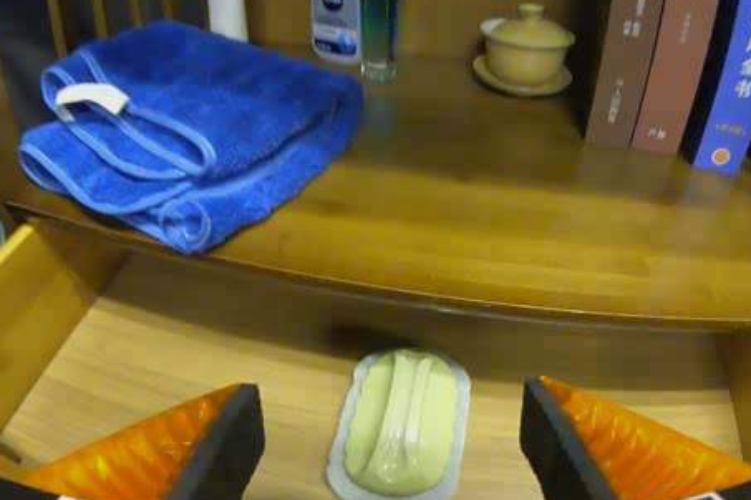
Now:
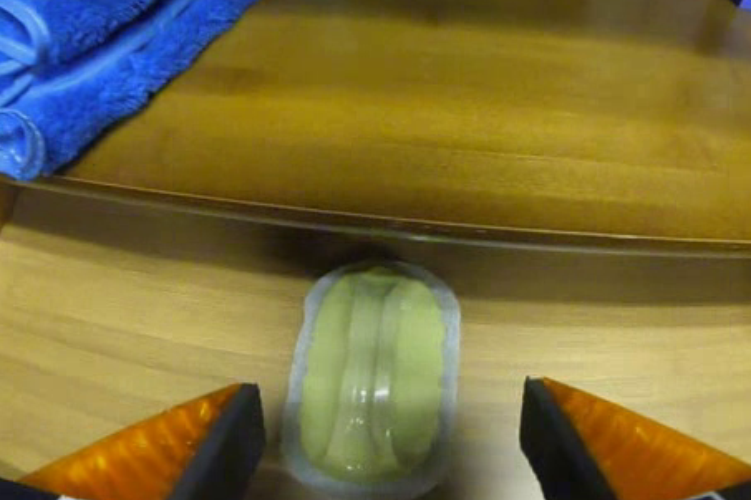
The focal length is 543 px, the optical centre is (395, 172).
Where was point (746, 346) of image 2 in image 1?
[700, 419]
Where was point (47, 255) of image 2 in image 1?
[136, 324]
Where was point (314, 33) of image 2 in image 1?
[382, 180]
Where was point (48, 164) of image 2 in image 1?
[206, 244]
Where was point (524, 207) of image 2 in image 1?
[520, 295]
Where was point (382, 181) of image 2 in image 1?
[429, 276]
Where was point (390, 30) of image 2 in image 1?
[435, 182]
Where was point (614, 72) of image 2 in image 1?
[588, 214]
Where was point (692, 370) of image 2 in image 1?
hidden
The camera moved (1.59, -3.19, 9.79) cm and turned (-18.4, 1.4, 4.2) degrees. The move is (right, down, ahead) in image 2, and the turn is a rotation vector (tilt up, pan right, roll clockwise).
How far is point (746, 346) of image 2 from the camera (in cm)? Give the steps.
In image 1: (700, 419)
Lens distortion: too large to triangulate
Estimated depth ≈ 22.8 cm
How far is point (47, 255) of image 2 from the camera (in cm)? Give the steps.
In image 1: (136, 324)
Lens distortion: too large to triangulate
Estimated depth ≈ 26.9 cm
